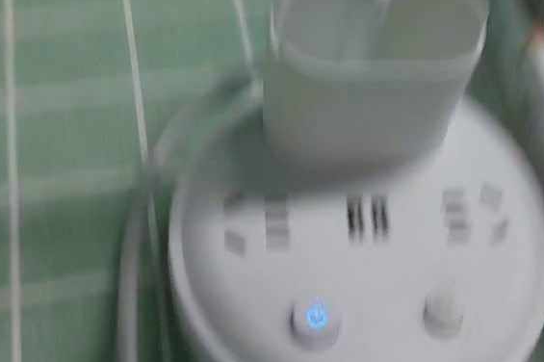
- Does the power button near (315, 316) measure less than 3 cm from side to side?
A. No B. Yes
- B.
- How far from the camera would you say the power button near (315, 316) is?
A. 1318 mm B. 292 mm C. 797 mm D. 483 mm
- B.
